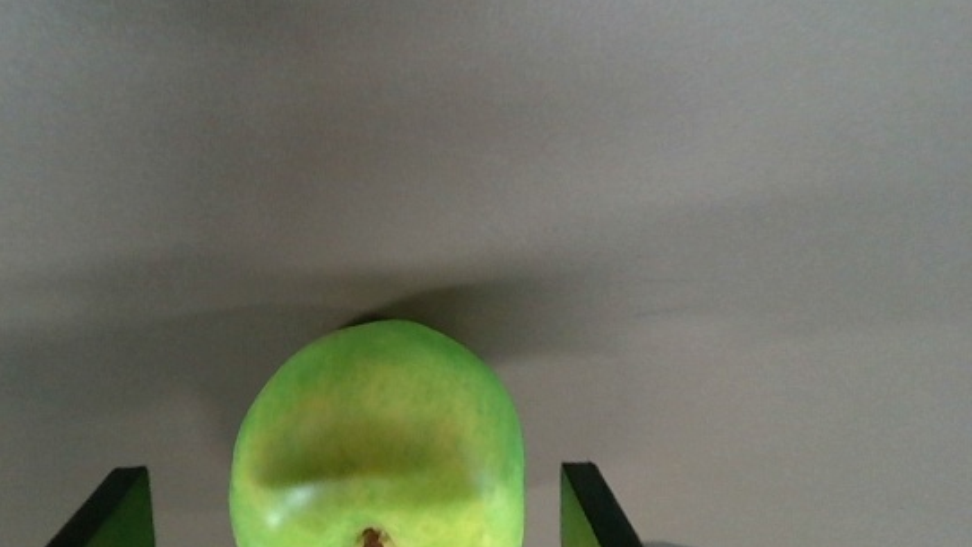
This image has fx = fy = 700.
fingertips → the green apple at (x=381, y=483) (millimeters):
6
